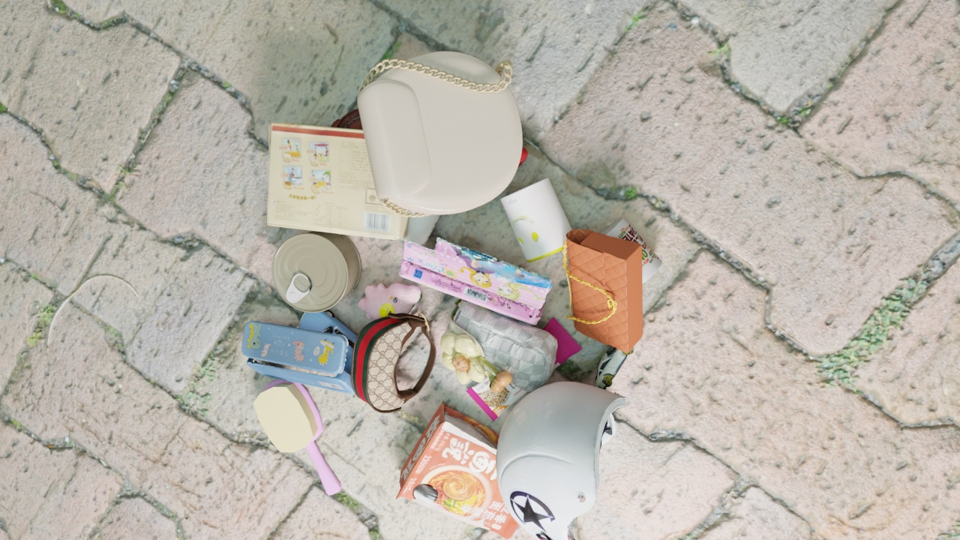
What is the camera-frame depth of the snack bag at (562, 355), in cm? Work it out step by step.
Edges: (480, 407), (569, 333)
Actual size across the line of sight ≈ 18.9 cm
Apparent size = √((569 - 480)² + (407 - 333)²) = 116 px
Focal length ≈ 690 px
Depth = focal length × actual size / apparent size = 690 × 18.9 / 116 = 112.4 cm
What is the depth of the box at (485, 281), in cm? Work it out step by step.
Edges: (402, 249), (545, 301)
Actual size across the line of sight ≈ 22.9 cm
Apparent size = √((545 - 402)² + (301 - 249)²) = 152 px
Depth = focal length × actual size / apparent size = 690 × 22.9 / 152 = 104.0 cm
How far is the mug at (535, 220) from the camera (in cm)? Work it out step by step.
Edges: (524, 187), (554, 254)
Actual size across the line of sight ≈ 11.0 cm
Apparent size = √((554 - 524)² + (254 - 187)²) = 73 px
Depth = focal length × actual size / apparent size = 690 × 11.0 / 73 = 104.0 cm
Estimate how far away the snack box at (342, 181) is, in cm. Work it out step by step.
Edges: (266, 218), (407, 218)
Actual size across the line of sight ≈ 20.8 cm
Apparent size = 407 - 266 = 141 px
Depth = focal length × actual size / apparent size = 690 × 20.8 / 141 = 101.8 cm
